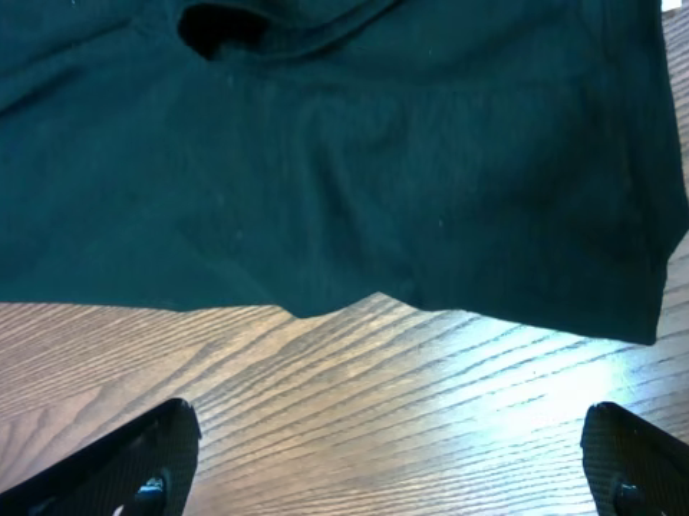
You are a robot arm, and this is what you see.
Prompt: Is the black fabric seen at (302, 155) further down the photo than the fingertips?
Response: Nope.

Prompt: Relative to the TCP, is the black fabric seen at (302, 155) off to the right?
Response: nope

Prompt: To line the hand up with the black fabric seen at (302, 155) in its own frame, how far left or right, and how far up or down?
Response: Move the gripper 1.6 inches left and 0.9 inches up.

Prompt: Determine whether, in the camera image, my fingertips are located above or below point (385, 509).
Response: In the camera image, the fingertips are above point (385, 509).

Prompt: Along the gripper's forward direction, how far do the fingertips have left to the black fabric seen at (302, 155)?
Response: About 5.7 inches along the axis.

